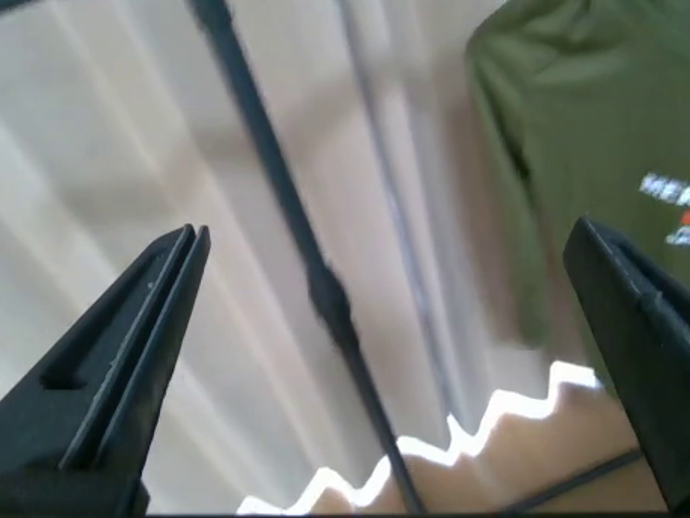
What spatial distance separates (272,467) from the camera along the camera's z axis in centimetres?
92.3

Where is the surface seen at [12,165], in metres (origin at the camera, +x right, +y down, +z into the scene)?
(-0.337, -0.095, 0.499)

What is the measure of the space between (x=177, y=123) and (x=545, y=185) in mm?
375

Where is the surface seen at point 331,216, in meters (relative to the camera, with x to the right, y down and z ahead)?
(-0.017, -0.054, 0.628)

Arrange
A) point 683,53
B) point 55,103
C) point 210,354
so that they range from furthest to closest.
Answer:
point 210,354, point 55,103, point 683,53

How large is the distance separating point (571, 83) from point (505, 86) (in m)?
0.057

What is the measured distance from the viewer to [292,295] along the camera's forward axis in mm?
686

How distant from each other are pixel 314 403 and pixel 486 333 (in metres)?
0.321

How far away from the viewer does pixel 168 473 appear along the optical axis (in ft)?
2.851

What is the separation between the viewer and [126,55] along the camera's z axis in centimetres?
46.4

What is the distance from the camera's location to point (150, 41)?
1.526ft

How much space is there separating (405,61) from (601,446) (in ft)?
2.955

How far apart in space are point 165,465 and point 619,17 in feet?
2.941

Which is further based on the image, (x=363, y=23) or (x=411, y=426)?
(x=411, y=426)

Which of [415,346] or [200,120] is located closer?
[200,120]

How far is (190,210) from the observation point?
0.567m

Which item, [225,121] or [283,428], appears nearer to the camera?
[225,121]

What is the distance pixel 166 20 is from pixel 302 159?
0.196 meters

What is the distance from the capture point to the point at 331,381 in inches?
31.85

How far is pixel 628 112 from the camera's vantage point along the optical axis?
0.373 meters

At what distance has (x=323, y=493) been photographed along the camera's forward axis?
1011 mm

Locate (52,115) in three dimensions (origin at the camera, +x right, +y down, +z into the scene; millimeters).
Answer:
(-286, -140, 480)

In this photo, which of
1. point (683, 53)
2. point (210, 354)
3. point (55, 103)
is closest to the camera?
point (683, 53)
